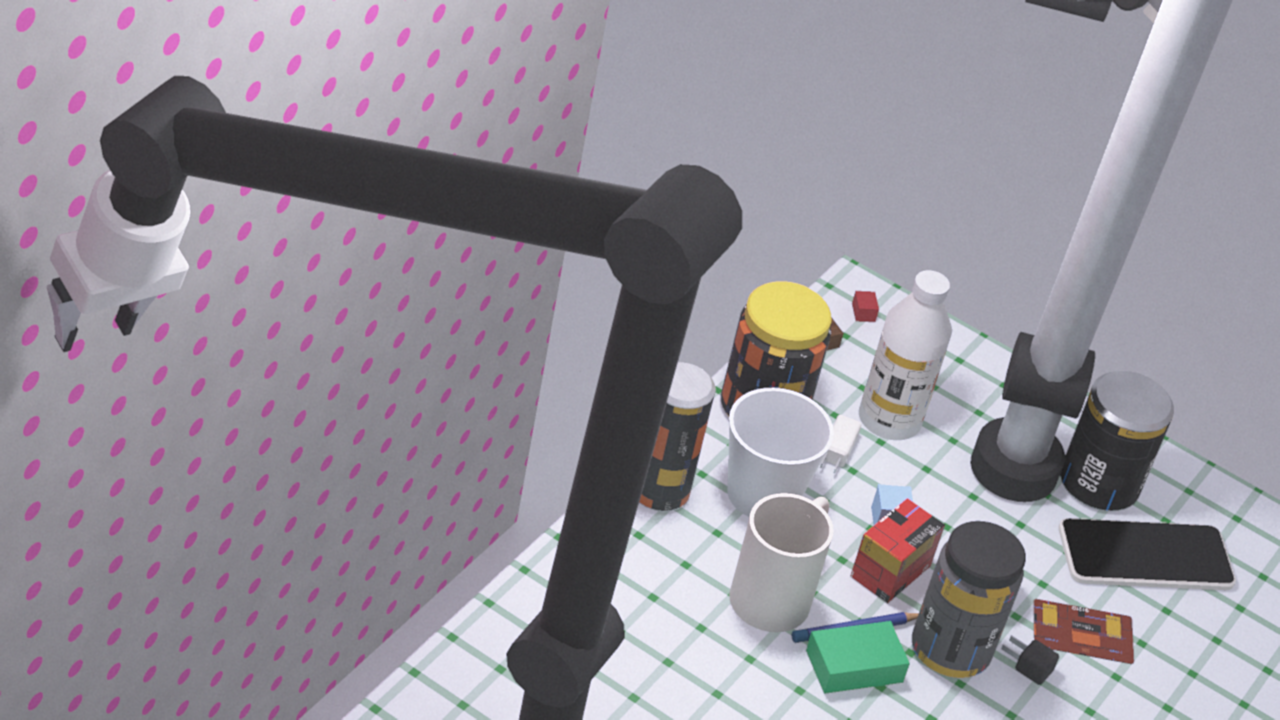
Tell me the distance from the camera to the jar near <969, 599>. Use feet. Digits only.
6.6

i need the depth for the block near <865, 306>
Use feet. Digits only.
7.8

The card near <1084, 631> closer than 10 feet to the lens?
Yes

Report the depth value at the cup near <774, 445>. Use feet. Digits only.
7.3

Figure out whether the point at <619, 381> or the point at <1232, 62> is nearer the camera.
point at <619, 381>

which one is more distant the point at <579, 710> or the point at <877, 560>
point at <877, 560>

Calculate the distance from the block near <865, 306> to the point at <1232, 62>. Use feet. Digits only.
5.7

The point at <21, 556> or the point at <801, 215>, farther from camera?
point at <801, 215>

